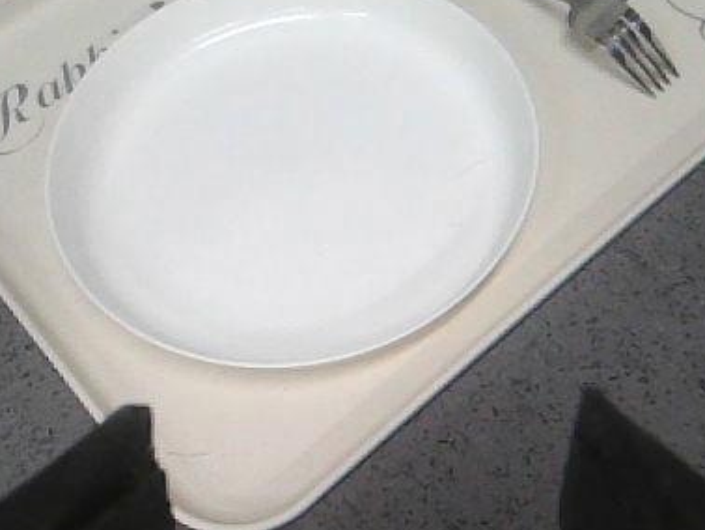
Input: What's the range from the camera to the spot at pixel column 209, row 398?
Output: 314 mm
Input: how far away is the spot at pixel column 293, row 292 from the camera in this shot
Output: 330 mm
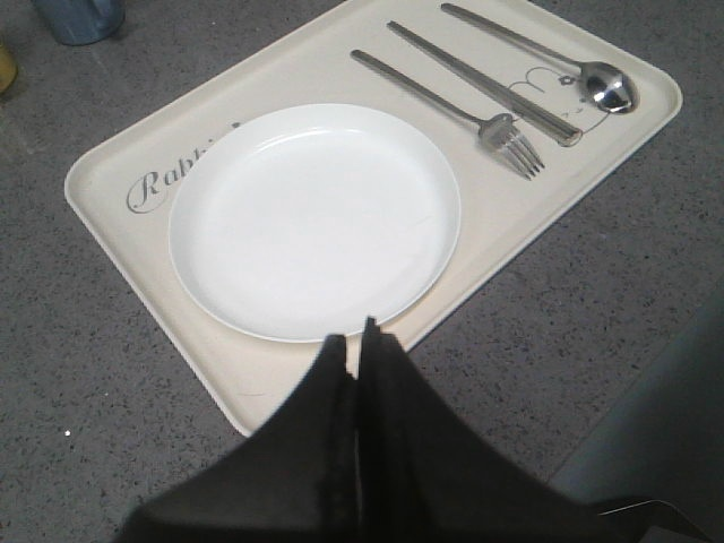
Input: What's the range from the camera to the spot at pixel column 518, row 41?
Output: 447 mm
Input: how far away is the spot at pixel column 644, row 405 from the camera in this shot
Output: 286 mm
